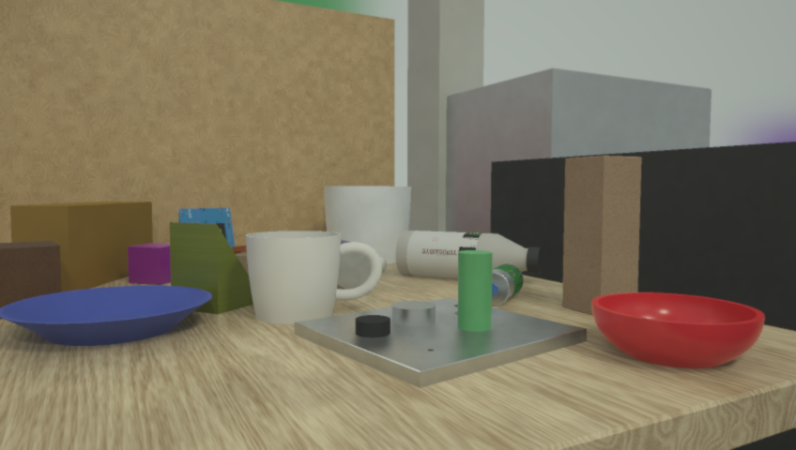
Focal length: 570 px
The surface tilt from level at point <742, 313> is 84°.
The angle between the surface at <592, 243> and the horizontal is 90°.
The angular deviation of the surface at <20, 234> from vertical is 0°.
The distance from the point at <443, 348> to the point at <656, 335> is 5.0 inches.
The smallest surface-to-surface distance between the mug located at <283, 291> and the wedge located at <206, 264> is 0.9 inches.
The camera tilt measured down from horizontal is 4°.
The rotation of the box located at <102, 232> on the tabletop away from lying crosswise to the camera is 88°.
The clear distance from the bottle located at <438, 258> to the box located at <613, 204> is 3.8 inches.
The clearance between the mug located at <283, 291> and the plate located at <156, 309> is 1.3 inches.
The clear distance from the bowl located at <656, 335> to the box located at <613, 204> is 2.2 inches.
